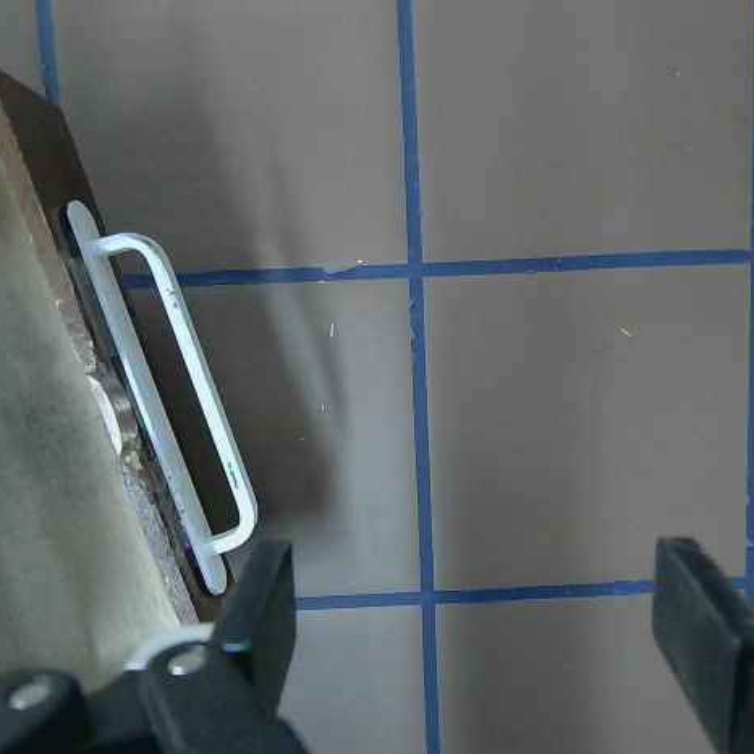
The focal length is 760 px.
Along the tool axis, the drawer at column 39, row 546 sits beyond the tool tip by 234 mm.
To face the long white bar handle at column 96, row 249 head-on, the arm should shift in its camera frame up.
In the gripper's forward direction, the gap from the tips to the long white bar handle measures 215 mm.
The side of the gripper that the drawer is on is the left.
